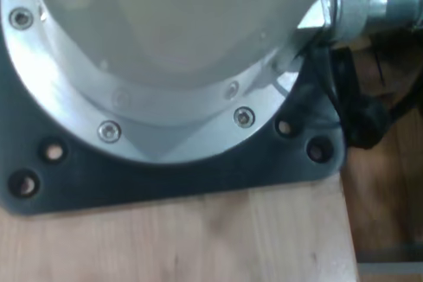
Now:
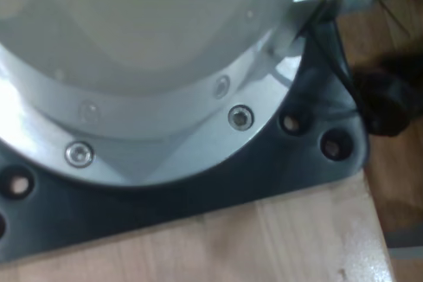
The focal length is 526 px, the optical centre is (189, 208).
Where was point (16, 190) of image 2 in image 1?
[52, 156]
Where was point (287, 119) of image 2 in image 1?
[281, 124]
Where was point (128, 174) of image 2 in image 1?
[147, 153]
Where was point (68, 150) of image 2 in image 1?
[100, 127]
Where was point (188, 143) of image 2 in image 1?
[201, 131]
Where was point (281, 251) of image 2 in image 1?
[265, 233]
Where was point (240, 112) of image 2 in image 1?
[244, 113]
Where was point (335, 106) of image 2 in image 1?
[322, 118]
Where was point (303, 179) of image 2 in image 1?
[289, 175]
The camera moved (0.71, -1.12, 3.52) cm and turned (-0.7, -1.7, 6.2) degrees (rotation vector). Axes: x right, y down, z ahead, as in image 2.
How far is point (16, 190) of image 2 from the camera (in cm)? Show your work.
Same point in image 1: (52, 156)
Lens distortion: small
With the camera's turn undone = (52, 156) rotated by (0.7, 1.7, -6.2) degrees = (63, 164)
Parallax in x = 63 − 16 = 47 px
Pixels from centre = 63 − 189 = -126 px
Depth = (focal length × move right − pixels from centre × move ahead) ÷ parallax = (526 × 0.71 − (-126) × 3.52) ÷ 47 = (373.46 − (-443.52)) ÷ 47 = 816.98 ÷ 47 = 17.4 cm
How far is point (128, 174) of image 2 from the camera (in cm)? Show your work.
Same point in image 1: (147, 153)
Lens distortion: small
With the camera's turn undone = (147, 153) rotated by (0.7, 1.7, -6.2) degrees = (157, 151)
Parallax in x = 157 − 128 = 29 px
Pixels from centre = 157 − 189 = -32 px
Depth = (focal length × move right − pixels from centre × move ahead) ÷ parallax = (526 × 0.71 − (-32) × 3.52) ÷ 29 = (373.46 − (-112.64)) ÷ 29 = 486.1 ÷ 29 = 16.8 cm
